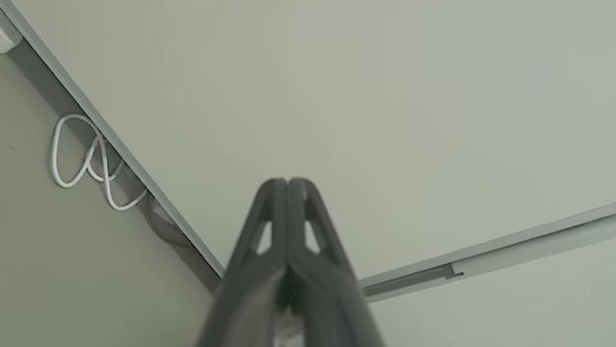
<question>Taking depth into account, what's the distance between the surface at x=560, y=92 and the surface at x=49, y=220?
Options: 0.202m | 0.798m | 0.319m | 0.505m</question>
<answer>0.798m</answer>
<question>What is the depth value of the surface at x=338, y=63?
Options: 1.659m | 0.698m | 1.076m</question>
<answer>0.698m</answer>
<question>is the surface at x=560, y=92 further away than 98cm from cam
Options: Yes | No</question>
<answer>No</answer>
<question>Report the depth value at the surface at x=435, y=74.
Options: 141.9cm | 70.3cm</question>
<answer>70.3cm</answer>
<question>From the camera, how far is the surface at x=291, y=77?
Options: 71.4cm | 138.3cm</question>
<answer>71.4cm</answer>
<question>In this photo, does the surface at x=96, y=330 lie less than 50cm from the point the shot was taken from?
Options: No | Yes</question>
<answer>No</answer>
